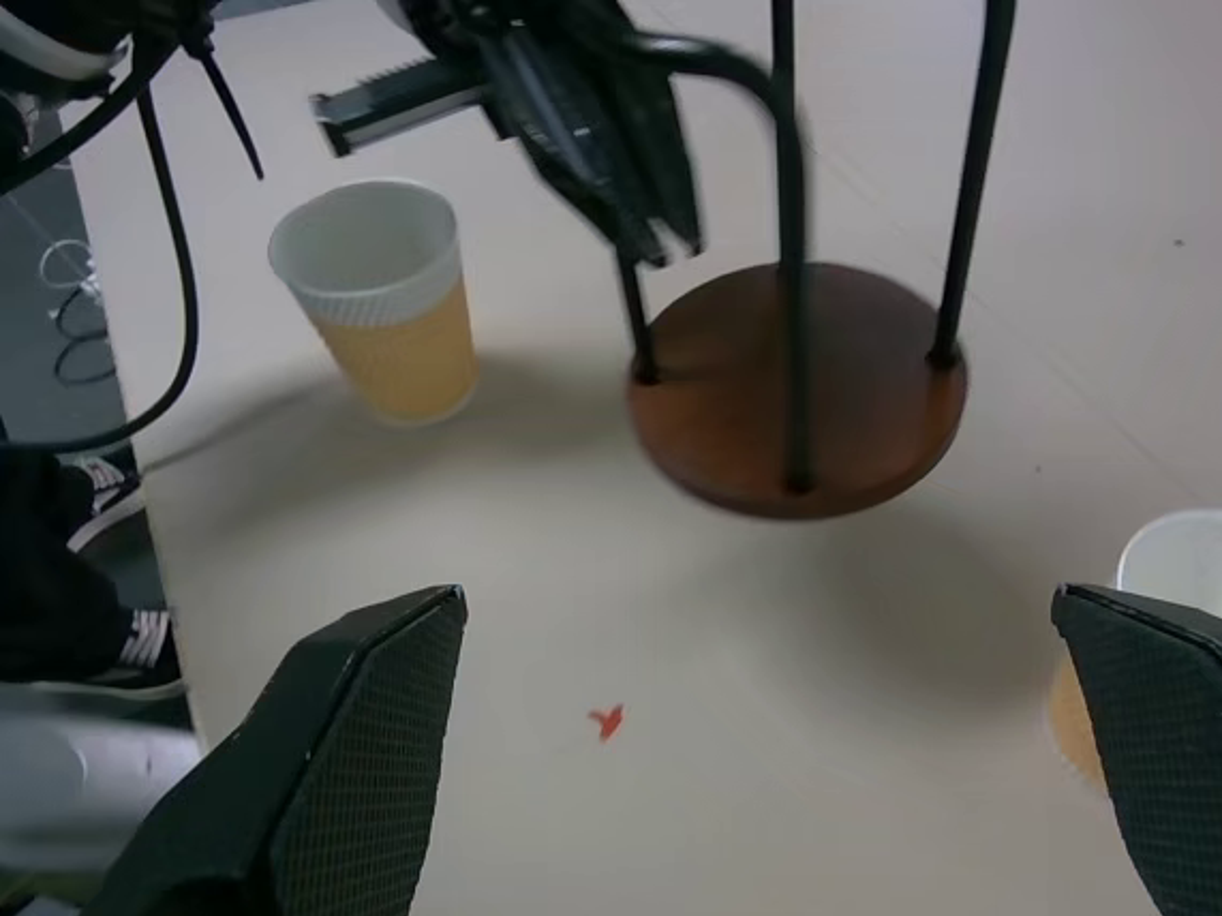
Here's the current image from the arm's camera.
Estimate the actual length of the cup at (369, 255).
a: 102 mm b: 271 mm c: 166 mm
a: 102 mm
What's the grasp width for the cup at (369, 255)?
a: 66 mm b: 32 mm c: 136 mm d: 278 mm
a: 66 mm
